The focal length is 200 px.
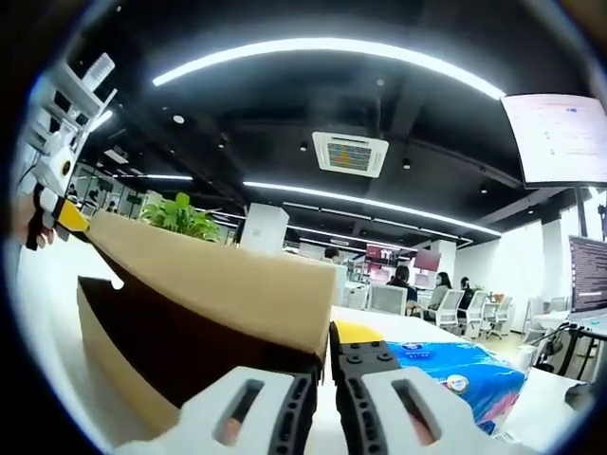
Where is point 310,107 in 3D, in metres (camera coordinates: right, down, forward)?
(-0.105, -1.509, 2.104)

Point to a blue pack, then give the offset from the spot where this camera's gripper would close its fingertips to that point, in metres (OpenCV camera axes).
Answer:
(455, 370), offset (0.092, 0.050, -0.031)

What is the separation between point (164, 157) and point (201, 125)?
1.91 meters

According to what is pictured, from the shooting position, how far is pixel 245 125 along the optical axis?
2.51 m

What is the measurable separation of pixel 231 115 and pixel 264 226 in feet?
10.14

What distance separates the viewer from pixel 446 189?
300.9 cm

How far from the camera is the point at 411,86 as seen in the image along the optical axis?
1.52m

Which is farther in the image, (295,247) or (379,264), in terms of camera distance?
(295,247)

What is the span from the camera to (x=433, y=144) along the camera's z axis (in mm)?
2186

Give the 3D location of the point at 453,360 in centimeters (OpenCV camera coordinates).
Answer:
(11.2, 10.8, 11.1)

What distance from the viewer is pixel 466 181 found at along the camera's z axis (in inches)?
103.32

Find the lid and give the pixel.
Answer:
[218,284]

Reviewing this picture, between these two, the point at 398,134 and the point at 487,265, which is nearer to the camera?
the point at 398,134

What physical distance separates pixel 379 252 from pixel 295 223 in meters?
2.37

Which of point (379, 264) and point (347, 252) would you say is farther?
point (347, 252)

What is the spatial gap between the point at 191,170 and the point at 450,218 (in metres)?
6.07

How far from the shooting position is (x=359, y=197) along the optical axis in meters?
4.03

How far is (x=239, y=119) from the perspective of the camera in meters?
2.40

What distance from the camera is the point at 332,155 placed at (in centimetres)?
270.6
